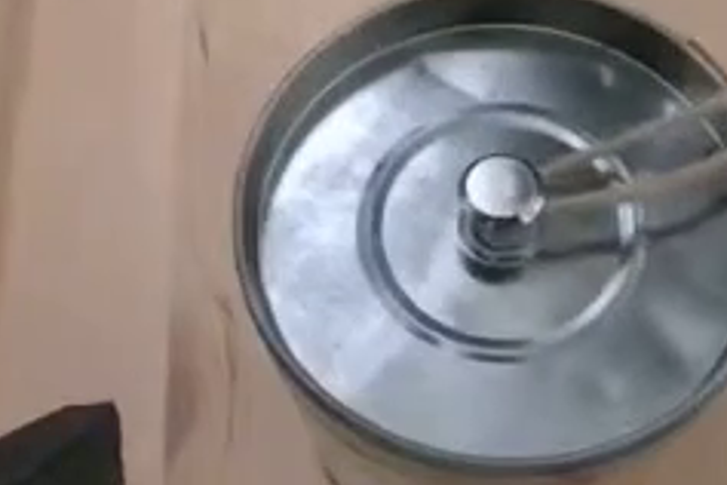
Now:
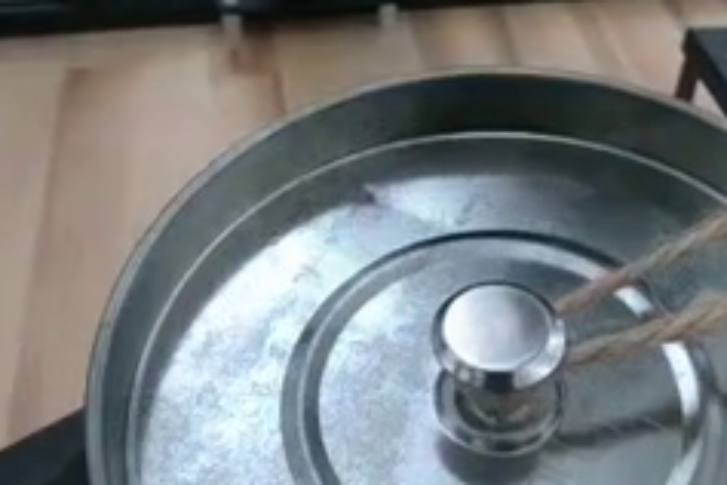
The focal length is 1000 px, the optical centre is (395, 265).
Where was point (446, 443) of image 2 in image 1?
moved
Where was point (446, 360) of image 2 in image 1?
moved
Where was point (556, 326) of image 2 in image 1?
moved
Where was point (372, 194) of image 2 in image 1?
moved
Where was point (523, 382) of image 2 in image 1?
moved
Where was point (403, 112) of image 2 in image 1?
moved
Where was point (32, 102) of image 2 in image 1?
out of view
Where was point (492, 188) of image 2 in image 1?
moved
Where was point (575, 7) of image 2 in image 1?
out of view
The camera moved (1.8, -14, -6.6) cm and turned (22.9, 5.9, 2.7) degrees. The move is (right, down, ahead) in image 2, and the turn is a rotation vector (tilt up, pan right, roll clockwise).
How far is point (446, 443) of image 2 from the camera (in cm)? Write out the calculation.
Match in image 1: it moved, so can't triangulate
Depth by eye ≈ 9.6 cm
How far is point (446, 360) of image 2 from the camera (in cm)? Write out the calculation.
Match in image 1: it moved, so can't triangulate
Depth by eye ≈ 9.2 cm
